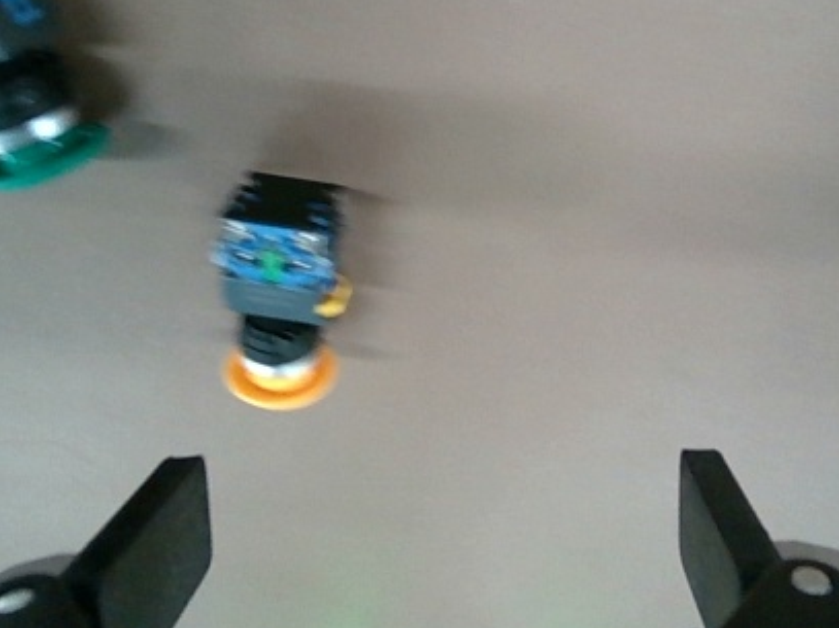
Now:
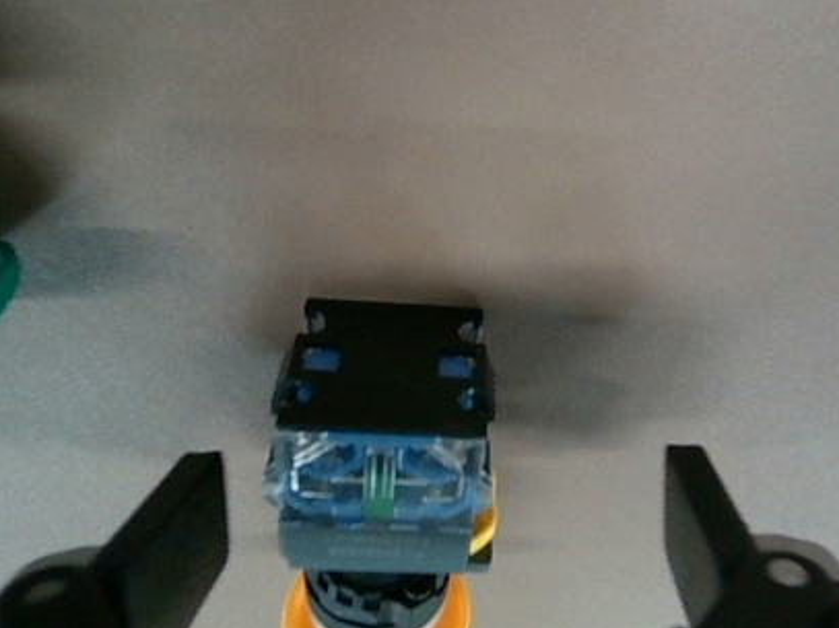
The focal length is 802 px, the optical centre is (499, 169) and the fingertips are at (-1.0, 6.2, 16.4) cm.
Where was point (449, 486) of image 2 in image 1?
[307, 263]
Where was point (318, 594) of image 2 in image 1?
[242, 335]
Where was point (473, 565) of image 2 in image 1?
[325, 322]
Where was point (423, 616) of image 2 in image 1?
[298, 350]
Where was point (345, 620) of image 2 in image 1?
[253, 348]
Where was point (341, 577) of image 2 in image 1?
[252, 320]
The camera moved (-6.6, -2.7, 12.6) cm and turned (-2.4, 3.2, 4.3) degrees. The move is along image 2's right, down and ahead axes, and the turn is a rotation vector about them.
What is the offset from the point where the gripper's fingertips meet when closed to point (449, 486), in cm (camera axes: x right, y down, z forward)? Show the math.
Same point in image 1: (307, 263)
Lens distortion: small
Corrected for the turn = (307, 263) rotated by (2.4, -3.2, -4.3) degrees = (266, 246)
Disparity in y = 246 - 486 = -240 px
Pixels from centre = 246 - 169 = 77 px
Depth = (focal length · move down - pixels from centre · move ahead) / disparity = (802 · (-2.7) - 77 · 12.6) / (-240) = (-2165.4 - 970.2) / (-240) = -3135.6 / (-240) = 13.1 cm
Right of the camera = (x - centre x) · depth / focal length = (449 - 499) · 13.1 / 802 = -0.8 cm
Down from the camera = (y - centre y) · depth / focal length = (486 - 169) · 13.1 / 802 = 5.2 cm
From the fingertips = (right, down, depth) - fingertips = (-0.8, 5.2, 13.1) - (-1.0, 6.2, 16.4) = (0.2, -1.0, -3.3) cm
Between the fingers? maybe
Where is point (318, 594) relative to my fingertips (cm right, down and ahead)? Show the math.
Same point in image 1: (242, 335)
Lens distortion: small
Corrected for the turn = (242, 335) rotated by (2.4, -3.2, -4.3) degrees = (206, 324)
Disparity in y = 324 - 594 = -270 px
Pixels from centre = 324 - 169 = 155 px
Depth = (focal length · move down - pixels from centre · move ahead) / disparity = (802 · (-2.7) - 155 · 12.6) / (-270) = (-2165.4 - 1953) / (-270) = -4118.4 / (-270) = 15.3 cm
Right of the camera = (x - centre x) · depth / focal length = (318 - 499) · 15.3 / 802 = -3.5 cm
Down from the camera = (y - centre y) · depth / focal length = (594 - 169) · 15.3 / 802 = 8.1 cm
From the fingertips = (right, down, depth) - fingertips = (-3.5, 8.1, 15.3) - (-1.0, 6.2, 16.4) = (-2.5, 1.9, -1.1) cm
Between the fingers? no
